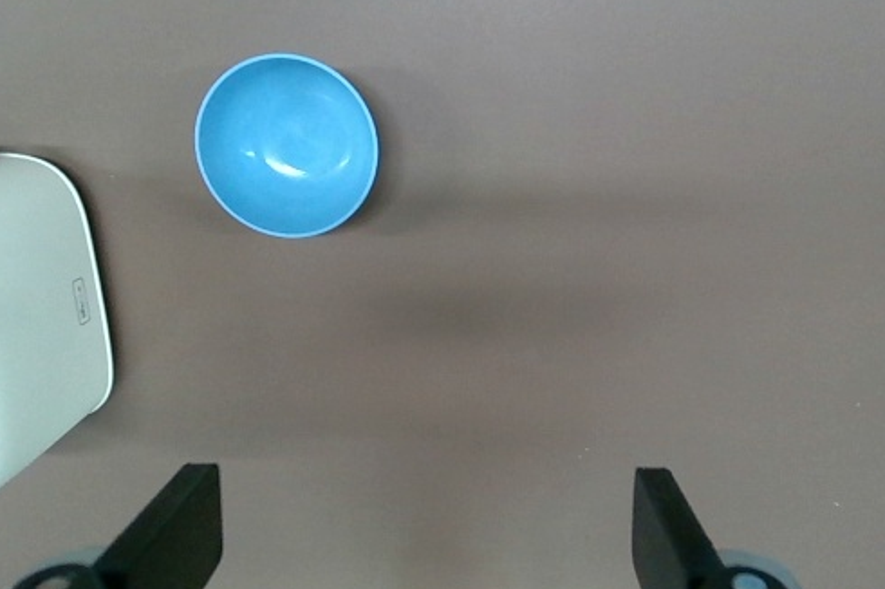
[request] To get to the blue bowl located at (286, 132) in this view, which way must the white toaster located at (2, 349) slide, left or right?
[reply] Right.
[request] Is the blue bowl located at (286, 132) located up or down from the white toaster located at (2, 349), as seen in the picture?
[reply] Up.
